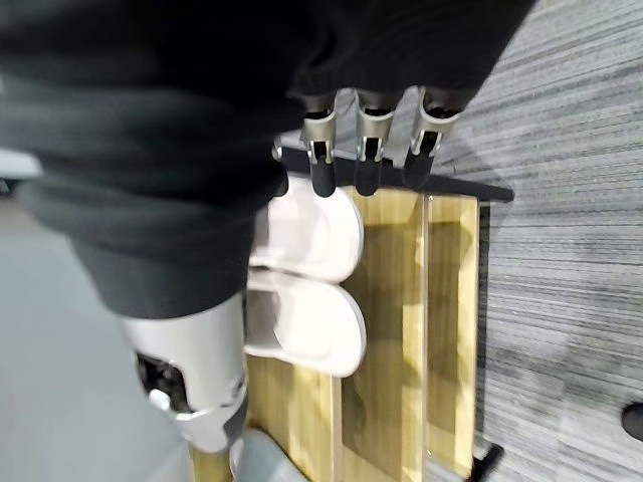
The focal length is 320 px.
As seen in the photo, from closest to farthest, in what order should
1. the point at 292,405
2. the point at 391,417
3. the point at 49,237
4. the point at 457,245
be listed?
1. the point at 49,237
2. the point at 292,405
3. the point at 391,417
4. the point at 457,245

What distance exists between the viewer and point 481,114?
0.618 m

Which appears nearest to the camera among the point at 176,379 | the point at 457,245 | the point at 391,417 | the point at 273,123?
the point at 273,123

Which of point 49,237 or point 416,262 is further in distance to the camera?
point 416,262

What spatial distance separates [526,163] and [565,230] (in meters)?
0.135

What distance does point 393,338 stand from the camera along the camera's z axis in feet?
1.561

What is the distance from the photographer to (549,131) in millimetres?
544

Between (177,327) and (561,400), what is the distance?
725mm

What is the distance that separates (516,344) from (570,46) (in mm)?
525

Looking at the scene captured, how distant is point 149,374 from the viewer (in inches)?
3.62

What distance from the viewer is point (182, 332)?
82 mm

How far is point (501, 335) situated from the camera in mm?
628

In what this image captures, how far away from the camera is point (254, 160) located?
6.5 cm

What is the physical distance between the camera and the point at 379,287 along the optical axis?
480 millimetres

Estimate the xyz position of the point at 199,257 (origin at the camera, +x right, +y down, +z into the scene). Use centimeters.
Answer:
(-2.5, 0.0, 7.2)

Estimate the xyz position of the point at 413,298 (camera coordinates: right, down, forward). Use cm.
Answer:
(15.1, 6.0, 44.9)

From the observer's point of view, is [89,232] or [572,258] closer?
[89,232]

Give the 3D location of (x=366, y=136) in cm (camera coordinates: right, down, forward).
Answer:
(2.6, -5.2, 13.7)

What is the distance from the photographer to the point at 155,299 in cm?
7.5

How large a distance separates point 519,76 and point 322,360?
2.027ft

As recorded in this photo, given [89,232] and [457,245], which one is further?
[457,245]

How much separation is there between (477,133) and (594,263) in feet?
1.012

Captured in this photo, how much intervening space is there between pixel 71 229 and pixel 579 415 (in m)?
0.762
